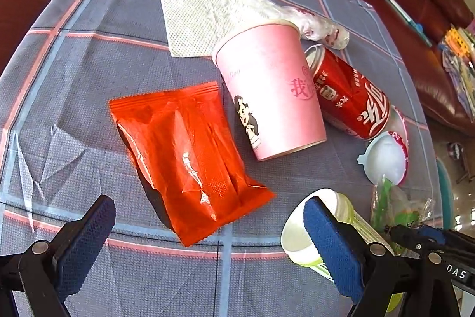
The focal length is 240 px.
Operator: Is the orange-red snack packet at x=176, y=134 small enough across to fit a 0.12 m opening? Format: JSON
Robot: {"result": true}
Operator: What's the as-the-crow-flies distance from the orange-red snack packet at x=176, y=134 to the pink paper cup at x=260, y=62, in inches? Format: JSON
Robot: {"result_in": 2.8}
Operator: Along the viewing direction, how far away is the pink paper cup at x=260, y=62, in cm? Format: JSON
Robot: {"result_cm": 14.5}
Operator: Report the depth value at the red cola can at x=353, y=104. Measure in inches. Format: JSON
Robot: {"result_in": 6.8}
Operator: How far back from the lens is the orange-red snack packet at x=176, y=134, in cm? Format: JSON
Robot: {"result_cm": 15.5}
